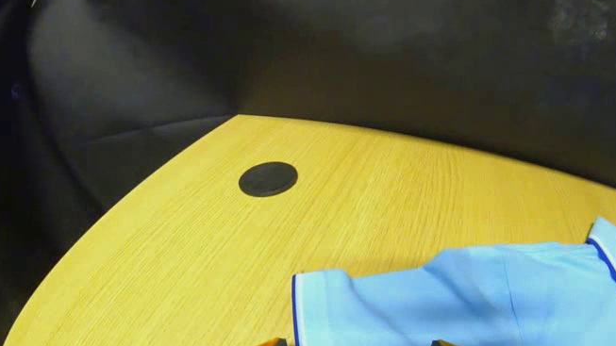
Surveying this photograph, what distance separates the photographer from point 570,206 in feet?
0.639

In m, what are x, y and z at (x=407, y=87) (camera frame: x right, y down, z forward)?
(0.093, -0.098, 0.273)

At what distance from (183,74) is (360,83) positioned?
22.7 centimetres

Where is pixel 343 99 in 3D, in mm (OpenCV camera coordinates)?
(36, -90, 314)

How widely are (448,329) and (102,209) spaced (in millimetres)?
591

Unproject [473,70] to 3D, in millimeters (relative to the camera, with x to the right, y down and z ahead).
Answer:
(142, -114, 232)

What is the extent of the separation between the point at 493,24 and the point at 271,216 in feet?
0.841

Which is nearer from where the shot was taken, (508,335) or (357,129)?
(508,335)

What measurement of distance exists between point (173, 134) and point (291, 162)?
226 millimetres

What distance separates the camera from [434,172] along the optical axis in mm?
246

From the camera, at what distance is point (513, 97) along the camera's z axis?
22.8cm

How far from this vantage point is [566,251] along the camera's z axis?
0.499ft

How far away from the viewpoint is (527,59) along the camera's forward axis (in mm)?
198

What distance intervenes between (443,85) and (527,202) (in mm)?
144

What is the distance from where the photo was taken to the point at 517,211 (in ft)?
0.637

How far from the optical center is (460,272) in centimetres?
15.0

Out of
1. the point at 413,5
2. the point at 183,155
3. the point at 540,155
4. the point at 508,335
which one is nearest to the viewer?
the point at 508,335

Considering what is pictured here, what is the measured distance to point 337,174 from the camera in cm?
25.3

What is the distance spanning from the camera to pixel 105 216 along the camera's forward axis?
23.7 centimetres

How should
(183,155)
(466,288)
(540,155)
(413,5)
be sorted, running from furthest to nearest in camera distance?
(183,155) > (540,155) > (413,5) > (466,288)

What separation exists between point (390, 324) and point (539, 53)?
10.69 inches

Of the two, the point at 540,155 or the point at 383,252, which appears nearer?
the point at 383,252
